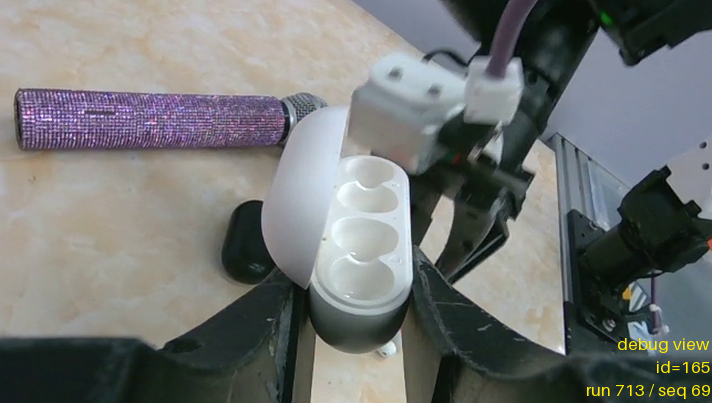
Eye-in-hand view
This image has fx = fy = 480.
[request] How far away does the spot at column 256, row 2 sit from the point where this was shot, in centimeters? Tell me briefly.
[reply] Somewhere near 57.1cm.
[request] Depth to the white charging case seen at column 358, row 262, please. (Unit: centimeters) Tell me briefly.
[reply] Around 11.1cm.
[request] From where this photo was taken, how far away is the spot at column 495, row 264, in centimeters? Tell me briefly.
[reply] Looks like 49.2cm.
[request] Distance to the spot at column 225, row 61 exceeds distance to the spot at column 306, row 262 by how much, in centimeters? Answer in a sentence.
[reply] It's 36.4cm farther away.
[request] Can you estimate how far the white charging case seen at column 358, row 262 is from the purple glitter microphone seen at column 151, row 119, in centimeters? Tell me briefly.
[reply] Roughly 27.1cm.
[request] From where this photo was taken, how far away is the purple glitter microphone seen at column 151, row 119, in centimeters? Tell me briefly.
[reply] Depth: 33.0cm.
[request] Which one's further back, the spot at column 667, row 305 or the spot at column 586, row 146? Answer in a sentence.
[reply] The spot at column 586, row 146 is further away.
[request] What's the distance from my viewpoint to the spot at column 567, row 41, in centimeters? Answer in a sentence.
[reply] I'd estimate 26.8cm.
